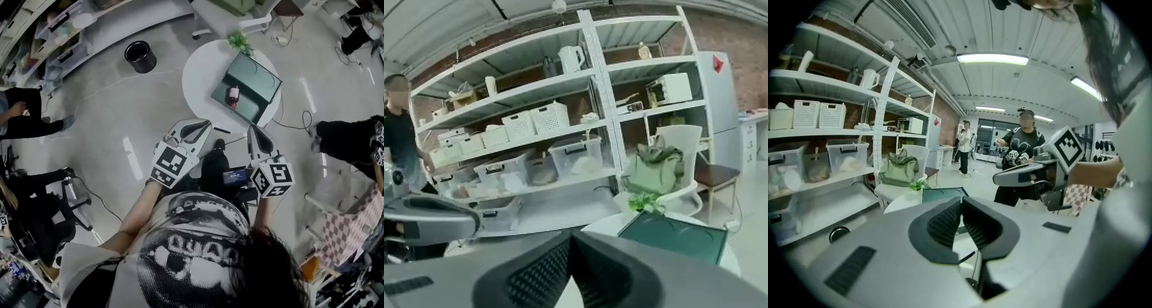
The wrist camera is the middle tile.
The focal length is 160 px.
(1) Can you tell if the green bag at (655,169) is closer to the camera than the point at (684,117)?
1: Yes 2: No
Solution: 1
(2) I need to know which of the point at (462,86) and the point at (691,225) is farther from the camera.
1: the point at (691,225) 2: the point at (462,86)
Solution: 2
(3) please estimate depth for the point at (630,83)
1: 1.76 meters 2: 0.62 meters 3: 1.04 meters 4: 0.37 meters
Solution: 1
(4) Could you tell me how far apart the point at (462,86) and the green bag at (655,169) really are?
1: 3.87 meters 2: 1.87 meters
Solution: 2
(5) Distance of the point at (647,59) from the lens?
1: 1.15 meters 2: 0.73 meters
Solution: 1
